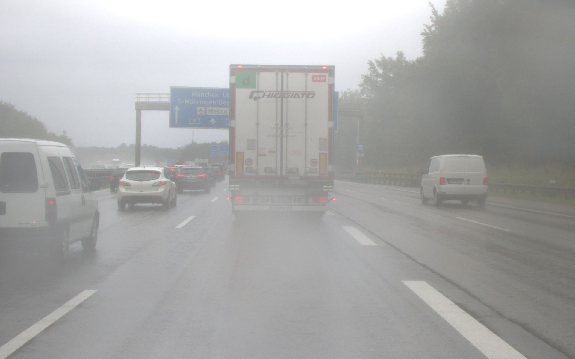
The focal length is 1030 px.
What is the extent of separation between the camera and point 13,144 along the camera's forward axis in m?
14.5

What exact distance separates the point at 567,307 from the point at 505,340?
2.81 meters

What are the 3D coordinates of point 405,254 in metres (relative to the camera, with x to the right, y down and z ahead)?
(2.93, 1.91, 25.12)

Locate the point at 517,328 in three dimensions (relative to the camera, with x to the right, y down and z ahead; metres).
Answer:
(2.15, 1.40, 9.51)

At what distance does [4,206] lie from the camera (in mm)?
14305

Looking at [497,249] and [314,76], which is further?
[497,249]

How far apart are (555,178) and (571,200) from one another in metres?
11.9

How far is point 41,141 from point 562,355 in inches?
341

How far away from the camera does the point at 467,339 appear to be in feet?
29.7

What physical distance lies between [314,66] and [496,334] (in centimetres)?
1633

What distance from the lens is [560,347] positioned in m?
8.64

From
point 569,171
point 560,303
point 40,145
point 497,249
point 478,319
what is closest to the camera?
point 478,319

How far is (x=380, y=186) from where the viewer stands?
25.1m

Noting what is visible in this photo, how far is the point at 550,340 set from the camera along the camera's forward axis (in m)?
9.02

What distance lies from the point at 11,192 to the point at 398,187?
12.5 metres

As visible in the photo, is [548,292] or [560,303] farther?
[548,292]

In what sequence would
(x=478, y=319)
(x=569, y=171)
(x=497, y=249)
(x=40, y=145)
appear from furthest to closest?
1. (x=569, y=171)
2. (x=497, y=249)
3. (x=40, y=145)
4. (x=478, y=319)

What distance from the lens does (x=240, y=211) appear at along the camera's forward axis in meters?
25.2

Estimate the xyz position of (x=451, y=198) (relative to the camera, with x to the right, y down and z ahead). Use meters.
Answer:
(6.03, 0.83, 37.30)

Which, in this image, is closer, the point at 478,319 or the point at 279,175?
the point at 478,319

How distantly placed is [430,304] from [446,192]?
2597cm

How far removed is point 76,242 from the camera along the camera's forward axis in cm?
1451

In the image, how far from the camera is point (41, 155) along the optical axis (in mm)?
14506
